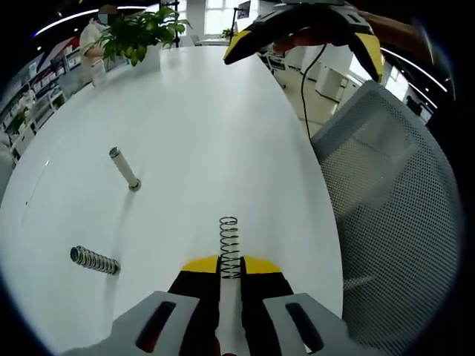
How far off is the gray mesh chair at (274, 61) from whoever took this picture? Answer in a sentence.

The distance between the camera and the gray mesh chair at (274, 61) comes out to 192.4 cm.

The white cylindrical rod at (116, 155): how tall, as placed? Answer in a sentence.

In this pose, the height of the white cylindrical rod at (116, 155) is 5.7 cm.

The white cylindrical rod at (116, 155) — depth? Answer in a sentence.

From the lens, the white cylindrical rod at (116, 155) is about 11.5 cm away.

